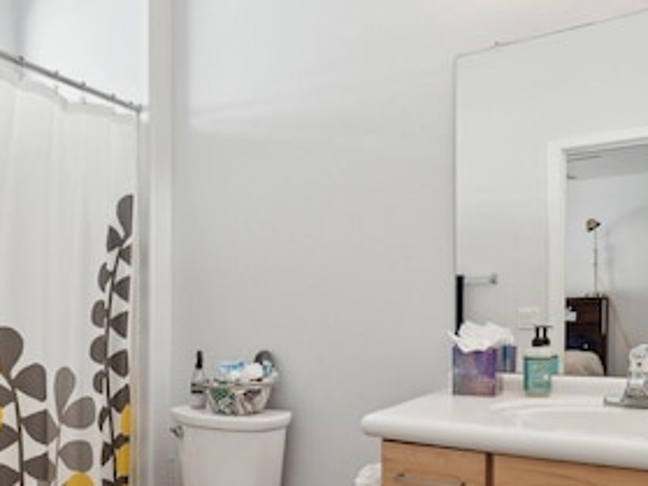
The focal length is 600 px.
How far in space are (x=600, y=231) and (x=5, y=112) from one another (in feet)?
5.65

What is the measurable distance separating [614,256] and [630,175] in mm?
205

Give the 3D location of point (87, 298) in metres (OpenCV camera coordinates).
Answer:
(-0.81, 0.20, 1.99)

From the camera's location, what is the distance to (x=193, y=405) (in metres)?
1.99

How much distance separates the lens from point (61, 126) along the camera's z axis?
199cm

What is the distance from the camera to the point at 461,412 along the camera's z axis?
132 centimetres

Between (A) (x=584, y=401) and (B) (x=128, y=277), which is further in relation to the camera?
(B) (x=128, y=277)

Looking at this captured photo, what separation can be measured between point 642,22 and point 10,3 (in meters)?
2.44

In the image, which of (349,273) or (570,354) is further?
(349,273)

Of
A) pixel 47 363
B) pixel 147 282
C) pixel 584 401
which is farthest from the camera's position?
pixel 147 282

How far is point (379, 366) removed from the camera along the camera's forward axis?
183 cm

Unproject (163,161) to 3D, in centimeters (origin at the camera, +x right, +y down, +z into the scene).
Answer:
(-61, -29, 230)

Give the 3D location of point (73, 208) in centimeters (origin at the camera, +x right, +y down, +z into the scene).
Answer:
(-84, -11, 198)

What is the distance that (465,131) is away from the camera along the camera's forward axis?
71.7 inches

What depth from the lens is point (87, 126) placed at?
6.77 feet

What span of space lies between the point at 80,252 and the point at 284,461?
984 mm

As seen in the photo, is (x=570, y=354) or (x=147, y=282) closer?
(x=570, y=354)

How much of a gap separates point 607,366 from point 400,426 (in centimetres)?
70

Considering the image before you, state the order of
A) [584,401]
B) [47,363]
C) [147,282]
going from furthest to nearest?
1. [147,282]
2. [47,363]
3. [584,401]

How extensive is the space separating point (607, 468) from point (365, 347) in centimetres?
92

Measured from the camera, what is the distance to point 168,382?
2207mm

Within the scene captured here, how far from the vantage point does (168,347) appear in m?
2.22

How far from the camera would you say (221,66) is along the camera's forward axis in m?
2.28
